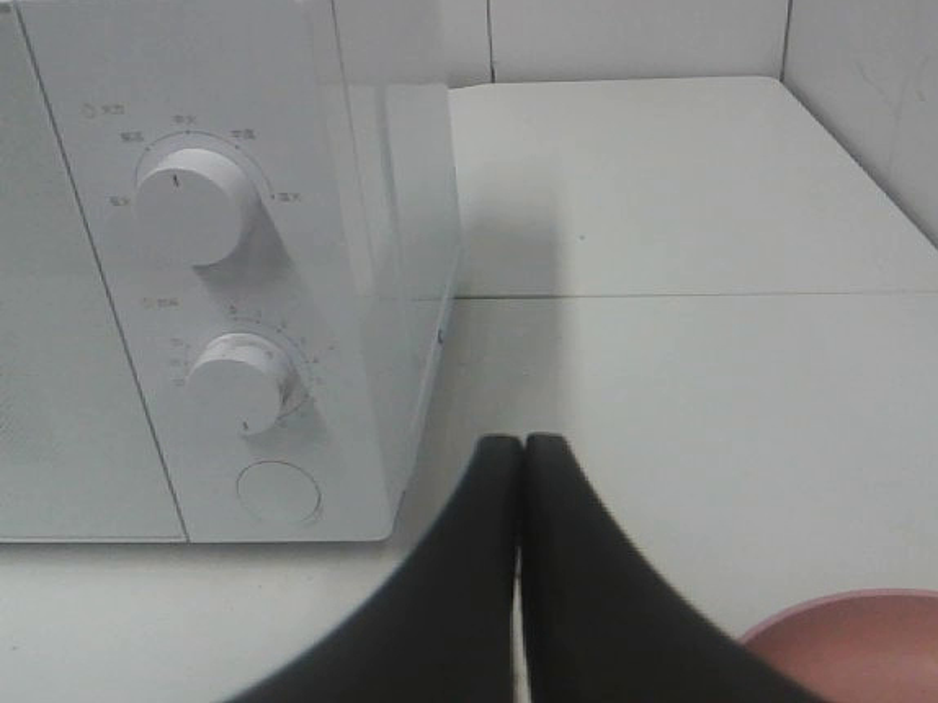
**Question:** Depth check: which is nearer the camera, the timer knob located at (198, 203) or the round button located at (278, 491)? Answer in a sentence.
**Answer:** Comparing the timer knob located at (198, 203) and the round button located at (278, 491), the smaller distance from the camera belongs to the timer knob.

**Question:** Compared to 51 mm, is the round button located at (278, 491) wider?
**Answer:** No.

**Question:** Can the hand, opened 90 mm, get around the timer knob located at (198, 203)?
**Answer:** Yes.

